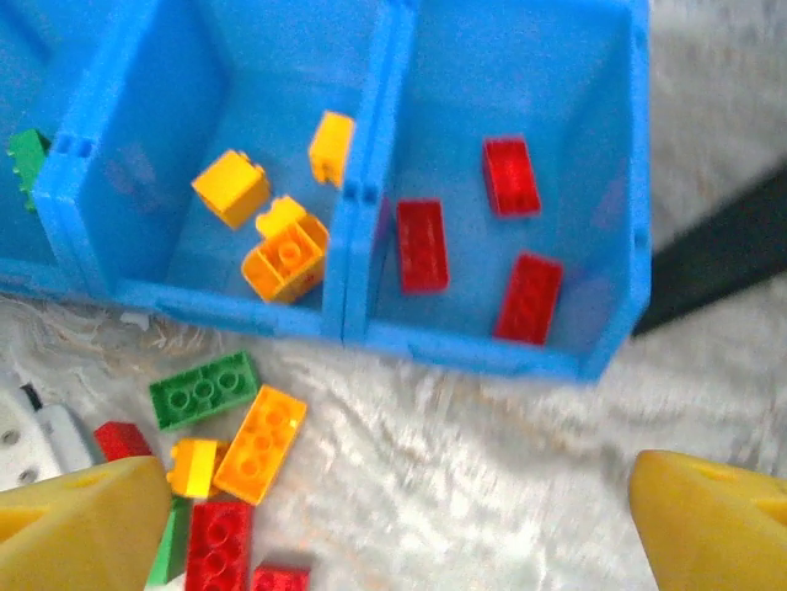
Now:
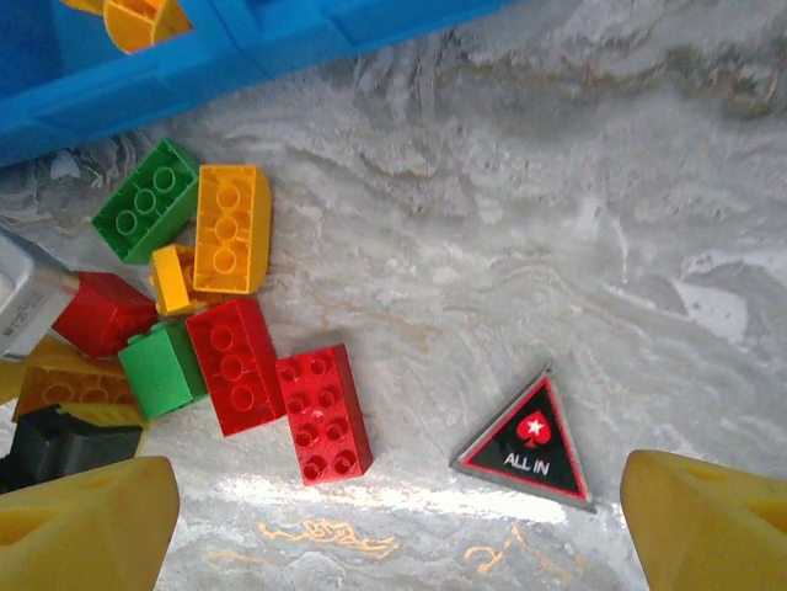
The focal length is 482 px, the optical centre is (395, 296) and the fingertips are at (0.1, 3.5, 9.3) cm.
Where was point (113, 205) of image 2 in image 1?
[174, 379]
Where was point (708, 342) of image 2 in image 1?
out of view
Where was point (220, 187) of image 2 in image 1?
[271, 408]
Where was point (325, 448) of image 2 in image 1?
out of view
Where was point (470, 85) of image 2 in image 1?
[475, 407]
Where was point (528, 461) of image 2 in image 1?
out of view
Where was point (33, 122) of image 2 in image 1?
[155, 306]
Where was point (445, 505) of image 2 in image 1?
out of view
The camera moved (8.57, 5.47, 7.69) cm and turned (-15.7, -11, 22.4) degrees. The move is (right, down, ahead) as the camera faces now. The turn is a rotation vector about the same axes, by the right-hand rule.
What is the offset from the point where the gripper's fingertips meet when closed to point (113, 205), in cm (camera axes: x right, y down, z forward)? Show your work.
In image 1: (174, 379)
Lens distortion: small
Without the rotation = (174, 379) rotated by (15.7, 11, -22.4) degrees = (300, 302)
Disparity in x = 300 - 113 = 187 px
Pixels from centre = 300 - 395 = -95 px
Depth = (focal length × move right - pixels from centre × move ahead) / disparity = (482 × 8.57 - (-95) × 7.69) / 187 = (4130.74 - (-730.55)) / 187 = 4861.29 / 187 = 26.0 cm
Right of the camera ≈ -15.4 cm
Down from the camera ≈ -5.0 cm
Offset = (right, down, depth) - fingertips = (-15.4, -5.0, 26.0) - (0.1, 3.5, 9.3) = (-15.5, -8.5, 16.7) cm
Between the fingers? no
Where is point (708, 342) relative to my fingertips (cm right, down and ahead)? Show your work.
In image 1: out of view, so can't triangulate
Depth ≈ 21.4 cm
Right of the camera ≈ 14.1 cm
Down from the camera ≈ 2.1 cm
Offset = (right, down, depth) - fingertips = (14.1, 2.1, 21.4) - (0.1, 3.5, 9.3) = (14.0, -1.4, 12.1) cm
Between the fingers? no
